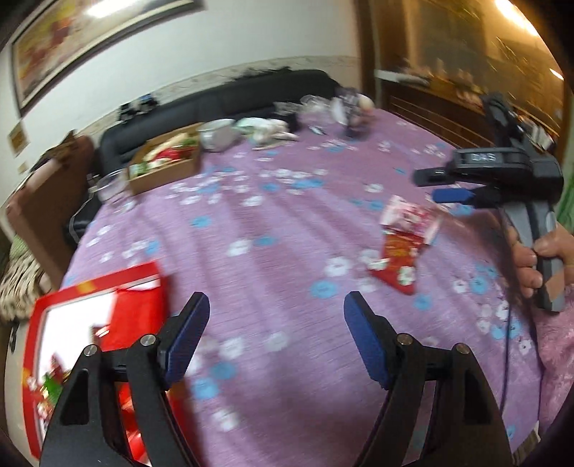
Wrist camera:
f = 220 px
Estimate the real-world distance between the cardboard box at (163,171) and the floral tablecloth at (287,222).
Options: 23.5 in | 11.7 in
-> 11.7 in
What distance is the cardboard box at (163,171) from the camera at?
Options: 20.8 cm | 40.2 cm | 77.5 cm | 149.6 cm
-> 40.2 cm
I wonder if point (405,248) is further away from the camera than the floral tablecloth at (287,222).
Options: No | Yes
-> No
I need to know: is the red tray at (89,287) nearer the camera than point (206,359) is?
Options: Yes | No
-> No
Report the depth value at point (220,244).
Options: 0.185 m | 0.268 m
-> 0.268 m
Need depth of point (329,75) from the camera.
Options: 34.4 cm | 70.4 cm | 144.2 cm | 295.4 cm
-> 144.2 cm
